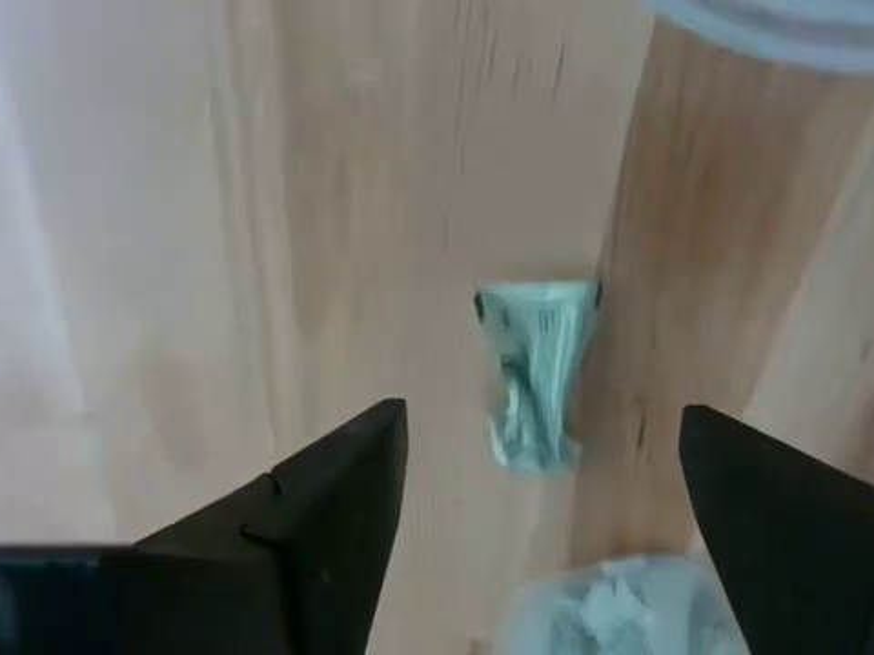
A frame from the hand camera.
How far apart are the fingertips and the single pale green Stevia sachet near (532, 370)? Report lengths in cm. The gap is 3.8 cm.
